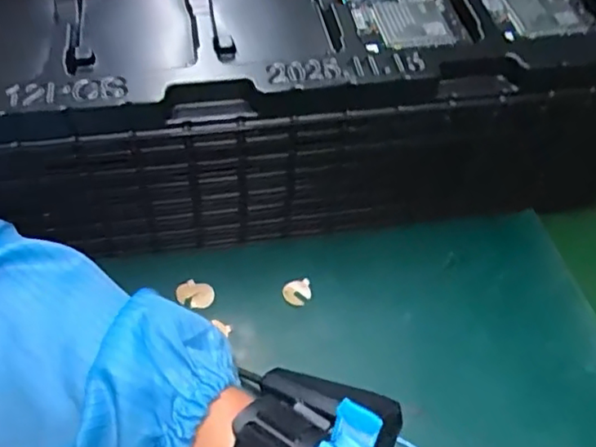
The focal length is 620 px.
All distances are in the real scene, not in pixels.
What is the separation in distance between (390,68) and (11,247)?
8.82 inches

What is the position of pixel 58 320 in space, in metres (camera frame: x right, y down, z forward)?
(-0.116, 0.047, 0.294)

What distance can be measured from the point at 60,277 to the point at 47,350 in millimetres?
45

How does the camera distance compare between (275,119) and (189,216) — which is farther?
(189,216)

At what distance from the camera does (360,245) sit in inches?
16.79

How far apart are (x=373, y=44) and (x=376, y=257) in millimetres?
141

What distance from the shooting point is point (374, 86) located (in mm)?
341

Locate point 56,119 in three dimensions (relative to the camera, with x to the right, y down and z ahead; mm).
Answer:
(-127, -55, 315)

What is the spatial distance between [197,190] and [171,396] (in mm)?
144

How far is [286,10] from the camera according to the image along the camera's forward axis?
42.4 centimetres

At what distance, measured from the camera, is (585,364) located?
390mm

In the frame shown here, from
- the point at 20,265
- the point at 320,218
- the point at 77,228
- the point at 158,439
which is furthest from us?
the point at 320,218

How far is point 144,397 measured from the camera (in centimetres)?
26.7

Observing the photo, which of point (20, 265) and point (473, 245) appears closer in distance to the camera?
point (20, 265)

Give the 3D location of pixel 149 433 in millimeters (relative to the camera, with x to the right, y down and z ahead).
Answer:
(-64, 90, 265)

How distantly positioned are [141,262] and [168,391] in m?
0.156

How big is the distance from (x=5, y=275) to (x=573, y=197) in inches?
15.21

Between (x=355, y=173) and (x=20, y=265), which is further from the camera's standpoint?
(x=355, y=173)

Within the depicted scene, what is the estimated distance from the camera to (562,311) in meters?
0.408

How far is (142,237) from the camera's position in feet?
1.321

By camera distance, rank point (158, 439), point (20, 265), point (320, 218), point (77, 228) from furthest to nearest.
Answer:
1. point (320, 218)
2. point (77, 228)
3. point (20, 265)
4. point (158, 439)

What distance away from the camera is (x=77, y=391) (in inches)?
11.11

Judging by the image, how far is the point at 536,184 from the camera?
44.8 centimetres
